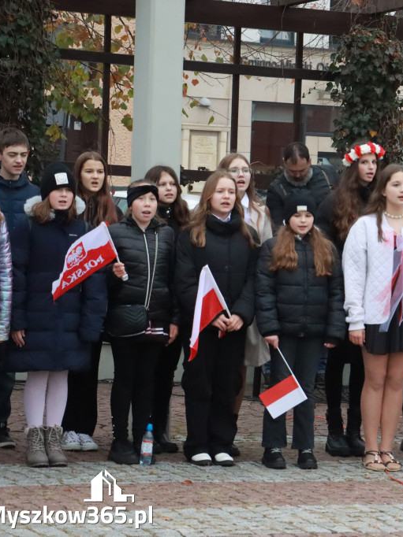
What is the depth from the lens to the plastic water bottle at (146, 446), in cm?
1390.6
